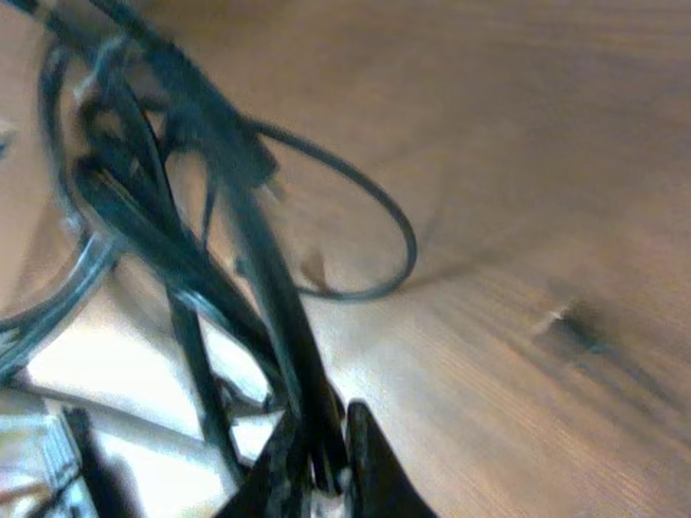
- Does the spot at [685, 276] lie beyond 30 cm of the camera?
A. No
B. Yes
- A. No
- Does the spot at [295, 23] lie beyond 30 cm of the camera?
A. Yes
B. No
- A. Yes
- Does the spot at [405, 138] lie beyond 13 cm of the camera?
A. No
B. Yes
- B. Yes
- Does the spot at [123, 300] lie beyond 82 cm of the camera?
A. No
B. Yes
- A. No
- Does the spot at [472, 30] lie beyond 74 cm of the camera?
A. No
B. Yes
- A. No
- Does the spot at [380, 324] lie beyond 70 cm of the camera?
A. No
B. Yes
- A. No
